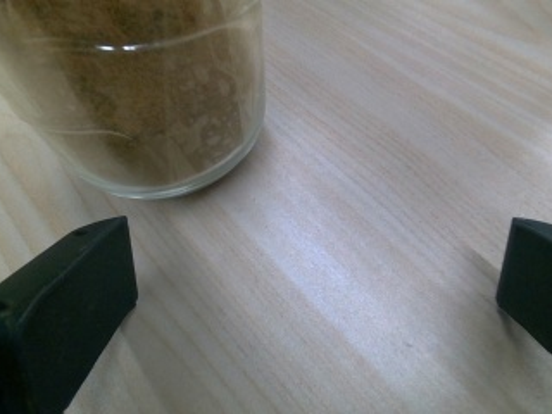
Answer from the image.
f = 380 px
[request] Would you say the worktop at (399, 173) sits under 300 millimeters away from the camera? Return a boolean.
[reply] True
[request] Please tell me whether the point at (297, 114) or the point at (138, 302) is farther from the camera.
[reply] point at (297, 114)
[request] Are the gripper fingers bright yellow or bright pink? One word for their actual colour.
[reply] Black
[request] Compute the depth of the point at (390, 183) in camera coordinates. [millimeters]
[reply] 143
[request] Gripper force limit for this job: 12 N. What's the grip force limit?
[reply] The grip force limit is 12 N.
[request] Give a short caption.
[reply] Glass jar between gripper fingers
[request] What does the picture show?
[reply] A clear glass container of brown powder or granules stands on a pale wood-grain surface, with two dark gripper fingers at the edges.
